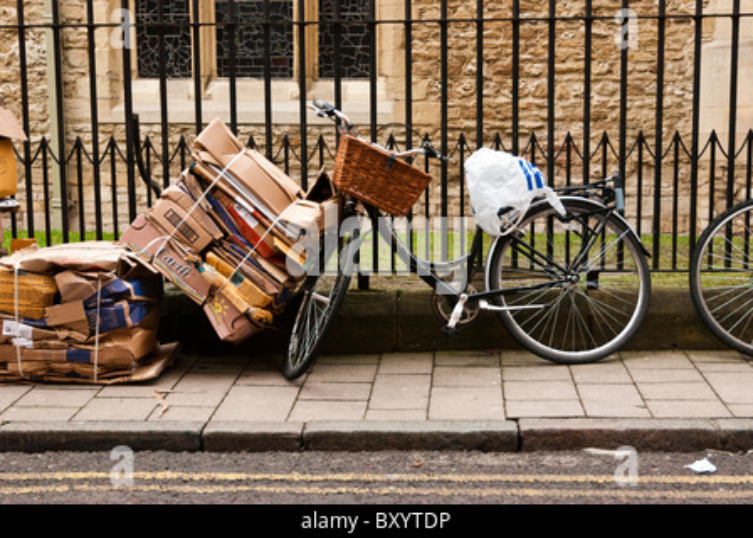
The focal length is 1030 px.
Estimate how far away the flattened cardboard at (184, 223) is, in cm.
534.4
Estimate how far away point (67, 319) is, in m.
5.270
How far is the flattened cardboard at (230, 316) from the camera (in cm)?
533.2
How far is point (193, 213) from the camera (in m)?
5.352
